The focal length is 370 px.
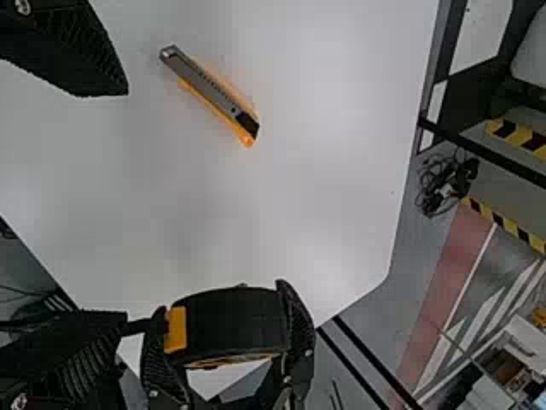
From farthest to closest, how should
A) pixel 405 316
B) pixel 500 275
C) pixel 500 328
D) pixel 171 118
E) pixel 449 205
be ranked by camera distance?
pixel 500 328 > pixel 500 275 > pixel 405 316 > pixel 449 205 > pixel 171 118

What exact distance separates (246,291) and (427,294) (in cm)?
400.9

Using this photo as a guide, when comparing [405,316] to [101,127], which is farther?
[405,316]

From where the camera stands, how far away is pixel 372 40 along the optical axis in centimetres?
48.7

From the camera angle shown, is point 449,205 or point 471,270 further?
point 471,270

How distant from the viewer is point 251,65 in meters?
0.41

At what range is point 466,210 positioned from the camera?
3.13 m

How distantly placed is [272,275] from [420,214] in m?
2.28

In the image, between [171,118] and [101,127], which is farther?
[171,118]

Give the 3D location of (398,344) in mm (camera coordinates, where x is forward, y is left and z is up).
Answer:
(4209, -1420, -1579)

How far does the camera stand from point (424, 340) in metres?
4.68

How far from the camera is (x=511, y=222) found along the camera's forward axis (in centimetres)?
260.1

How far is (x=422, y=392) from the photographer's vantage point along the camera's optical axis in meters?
6.41

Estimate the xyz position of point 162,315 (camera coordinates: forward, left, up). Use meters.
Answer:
(0.224, 0.067, -0.067)

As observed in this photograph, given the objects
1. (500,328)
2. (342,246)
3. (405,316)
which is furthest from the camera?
(500,328)

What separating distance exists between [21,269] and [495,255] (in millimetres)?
4641

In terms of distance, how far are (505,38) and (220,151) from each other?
7.304ft

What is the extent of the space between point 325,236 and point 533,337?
868.2 cm

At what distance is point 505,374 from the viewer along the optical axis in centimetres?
760.5

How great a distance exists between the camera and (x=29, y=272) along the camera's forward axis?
118.8 centimetres

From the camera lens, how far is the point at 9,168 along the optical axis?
0.33 metres

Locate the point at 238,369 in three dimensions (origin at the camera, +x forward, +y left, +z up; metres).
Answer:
(0.778, 0.074, -0.347)

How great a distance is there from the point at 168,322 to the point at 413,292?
12.106 ft
